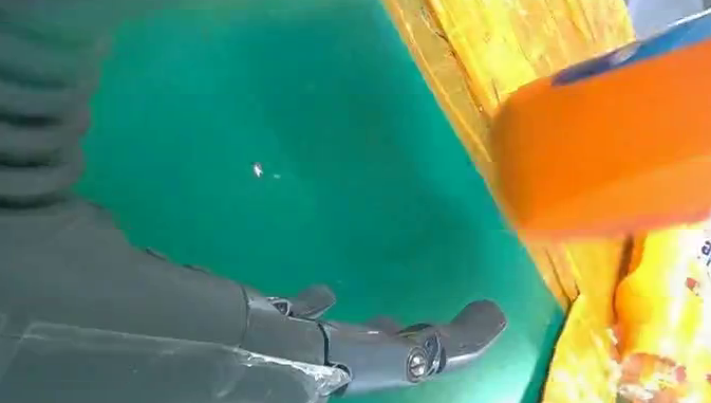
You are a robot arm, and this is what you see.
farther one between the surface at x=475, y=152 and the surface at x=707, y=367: surface at x=707, y=367
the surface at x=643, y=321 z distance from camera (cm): 41.8
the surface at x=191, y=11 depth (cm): 17.2
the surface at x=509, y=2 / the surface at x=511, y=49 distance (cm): 3.3
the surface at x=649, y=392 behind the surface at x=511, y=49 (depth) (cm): 10.1
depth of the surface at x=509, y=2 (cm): 31.9
